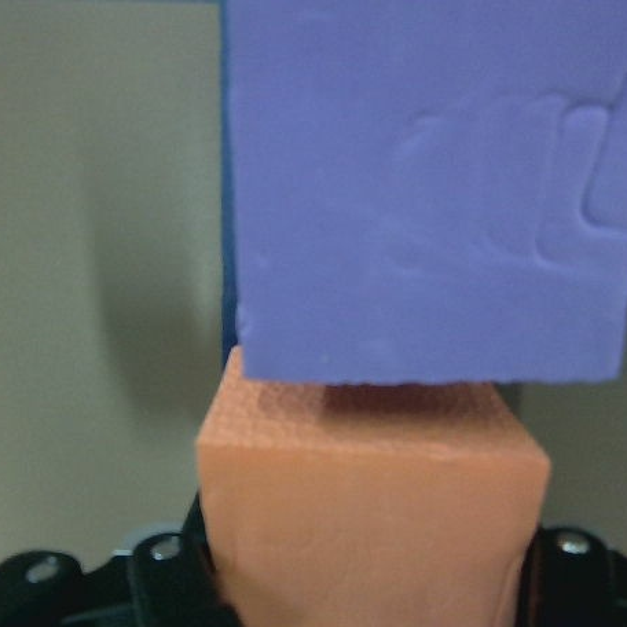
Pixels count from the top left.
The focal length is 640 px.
The straight-line distance between the gripper tips and the purple block near (444, 158) is 94 mm.
Measured from the fingertips, the orange block near (370, 512) is 53 mm away.
